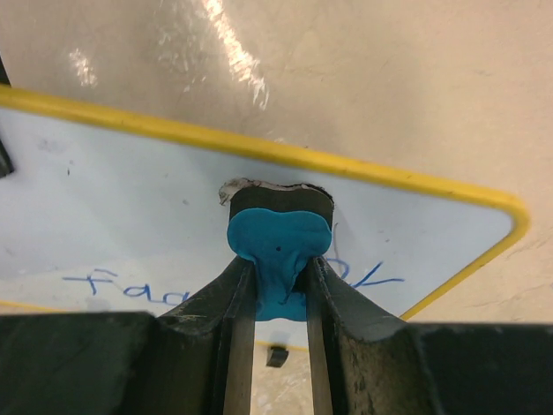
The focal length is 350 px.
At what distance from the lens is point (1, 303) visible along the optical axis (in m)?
0.29

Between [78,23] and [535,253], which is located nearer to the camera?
[78,23]

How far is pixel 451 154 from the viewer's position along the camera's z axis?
294 millimetres

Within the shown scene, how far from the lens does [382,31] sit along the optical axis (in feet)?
0.92

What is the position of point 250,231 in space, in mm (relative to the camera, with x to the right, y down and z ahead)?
(-9, 8, 118)

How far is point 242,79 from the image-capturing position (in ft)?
0.91

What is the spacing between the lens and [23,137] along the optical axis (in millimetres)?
136

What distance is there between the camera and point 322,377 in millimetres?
92

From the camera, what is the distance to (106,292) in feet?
0.80

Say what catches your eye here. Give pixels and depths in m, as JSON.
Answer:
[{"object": "blue handwriting", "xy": [90, 280], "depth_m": 0.234}, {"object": "blue eraser", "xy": [280, 239], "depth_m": 0.119}]

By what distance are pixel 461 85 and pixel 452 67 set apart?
0.02 metres

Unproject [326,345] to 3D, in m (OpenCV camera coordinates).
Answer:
(0.013, 0.034, 0.085)

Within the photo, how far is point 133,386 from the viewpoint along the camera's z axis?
0.03m

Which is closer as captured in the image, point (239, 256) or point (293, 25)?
point (239, 256)

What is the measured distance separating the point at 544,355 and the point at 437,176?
0.29 meters

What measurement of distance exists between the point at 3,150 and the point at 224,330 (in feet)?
0.40

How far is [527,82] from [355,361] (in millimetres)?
338

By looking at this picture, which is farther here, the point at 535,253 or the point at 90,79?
the point at 535,253
